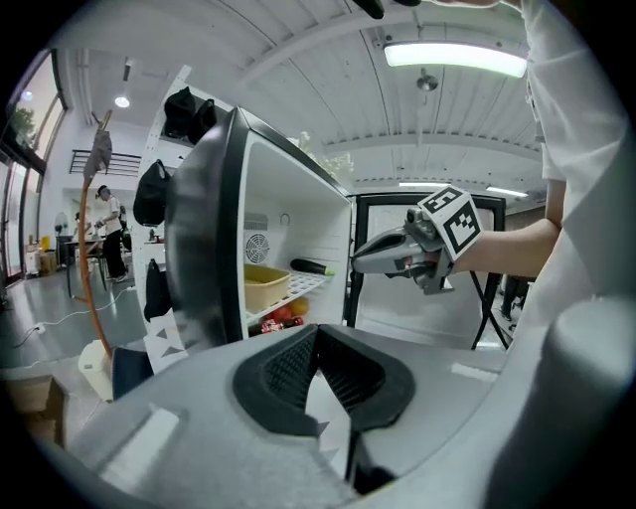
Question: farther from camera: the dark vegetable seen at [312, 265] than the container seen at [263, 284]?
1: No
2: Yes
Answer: 2

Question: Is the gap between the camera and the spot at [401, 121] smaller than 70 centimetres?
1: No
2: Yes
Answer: 1

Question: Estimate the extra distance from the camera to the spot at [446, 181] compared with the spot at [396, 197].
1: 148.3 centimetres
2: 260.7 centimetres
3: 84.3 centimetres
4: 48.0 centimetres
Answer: 2

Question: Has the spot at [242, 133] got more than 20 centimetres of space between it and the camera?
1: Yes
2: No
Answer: 2

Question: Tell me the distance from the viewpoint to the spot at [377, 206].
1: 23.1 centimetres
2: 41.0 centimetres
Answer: 2

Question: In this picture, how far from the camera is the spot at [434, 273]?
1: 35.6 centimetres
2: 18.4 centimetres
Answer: 2

